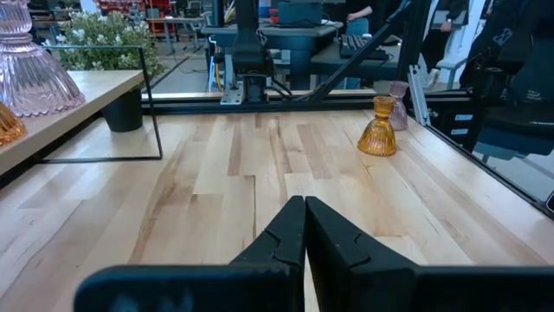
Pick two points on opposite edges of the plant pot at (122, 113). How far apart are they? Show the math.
Physical size ≈ 7.2 cm
Opposite edges: (108, 123), (140, 105)
Apparent size = √((140 - 108)² + (123 - 105)²) = 37 px
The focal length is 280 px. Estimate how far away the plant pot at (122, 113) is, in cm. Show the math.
Depth = focal length · physical size / apparent size = 280 · 7.2 / 37 = 54.5 cm
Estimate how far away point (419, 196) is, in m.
0.39
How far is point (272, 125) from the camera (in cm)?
60.5
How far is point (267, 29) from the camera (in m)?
0.99
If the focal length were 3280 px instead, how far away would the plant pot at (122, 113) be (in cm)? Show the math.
Depth = focal length · physical size / apparent size = 3280 · 7.2 / 37 = 638.3 cm
